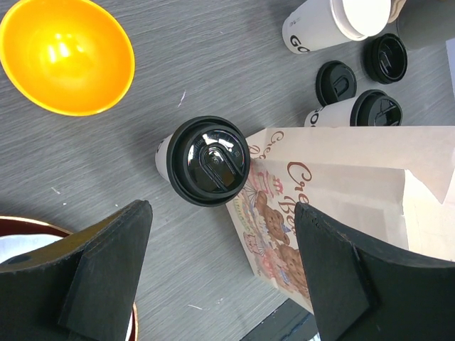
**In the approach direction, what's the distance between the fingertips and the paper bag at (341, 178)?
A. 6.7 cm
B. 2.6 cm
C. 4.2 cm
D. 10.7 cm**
C

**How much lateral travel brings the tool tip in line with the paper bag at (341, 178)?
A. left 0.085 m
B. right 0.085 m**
B

